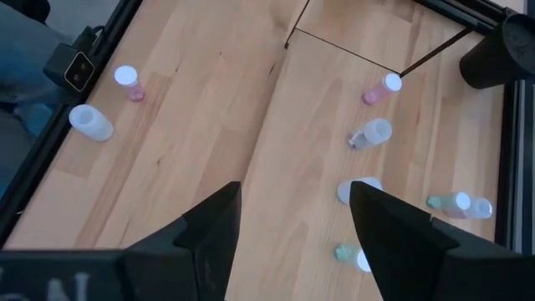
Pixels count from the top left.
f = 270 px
(1) The white-topped bottle at (88, 120) is the target. Which way does the pink bottle at (390, 84) have to move in the image to reach it, right or left?
Solution: Left.
(2) Is the white-topped bottle at (88, 120) too wide for the fingers, given they open to 1 cm?
Solution: Yep.
